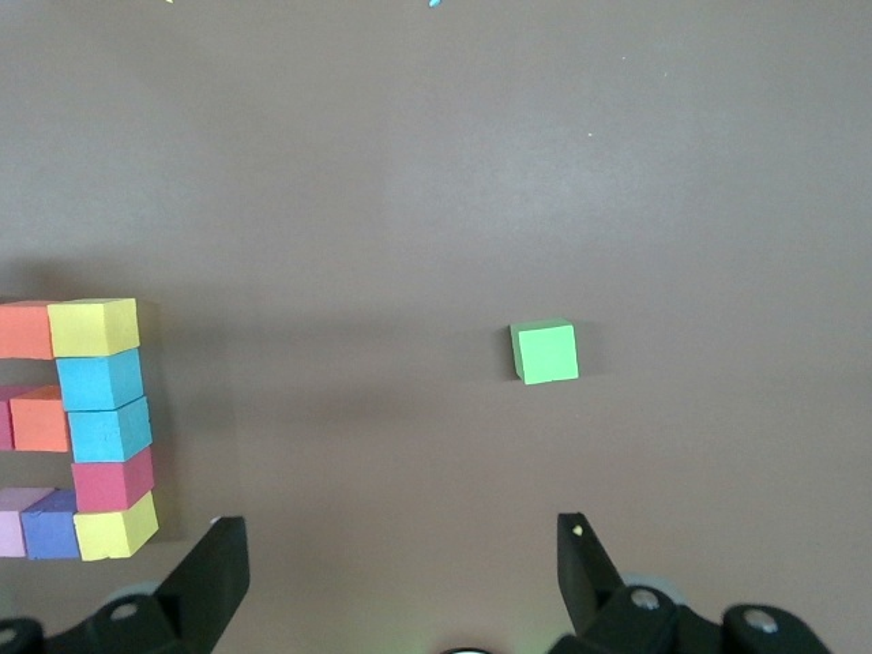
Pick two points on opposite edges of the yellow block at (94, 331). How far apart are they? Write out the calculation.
Physical size ≈ 6.1 cm
Opposite edges: (93, 299), (95, 355)
Apparent size = √((95 - 93)² + (355 - 299)²) = 56 px
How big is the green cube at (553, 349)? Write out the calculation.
Physical size ≈ 6.5 cm
Opposite edges: (514, 355), (575, 347)
Apparent size = √((575 - 514)² + (355 - 347)²) = 62 px
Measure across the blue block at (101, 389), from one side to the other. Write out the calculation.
Physical size ≈ 5.9 cm
Opposite edges: (97, 358), (104, 409)
Apparent size = √((104 - 97)² + (409 - 358)²) = 51 px
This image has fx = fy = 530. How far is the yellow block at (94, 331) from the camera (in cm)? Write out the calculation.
Depth = focal length × physical size / apparent size = 530 × 6.1 / 56 = 57.7 cm
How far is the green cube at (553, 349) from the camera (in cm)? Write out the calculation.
Depth = focal length × physical size / apparent size = 530 × 6.5 / 62 = 55.6 cm
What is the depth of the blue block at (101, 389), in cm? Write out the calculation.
Depth = focal length × physical size / apparent size = 530 × 5.9 / 51 = 61.3 cm
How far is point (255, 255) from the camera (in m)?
0.614
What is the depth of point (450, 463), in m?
0.652
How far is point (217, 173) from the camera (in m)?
0.599
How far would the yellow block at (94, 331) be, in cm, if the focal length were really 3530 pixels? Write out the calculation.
Depth = focal length × physical size / apparent size = 3530 × 6.1 / 56 = 384.5 cm
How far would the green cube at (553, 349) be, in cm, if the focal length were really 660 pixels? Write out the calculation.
Depth = focal length × physical size / apparent size = 660 × 6.5 / 62 = 69.2 cm
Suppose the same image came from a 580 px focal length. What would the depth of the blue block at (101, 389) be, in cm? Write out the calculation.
Depth = focal length × physical size / apparent size = 580 × 5.9 / 51 = 67.1 cm
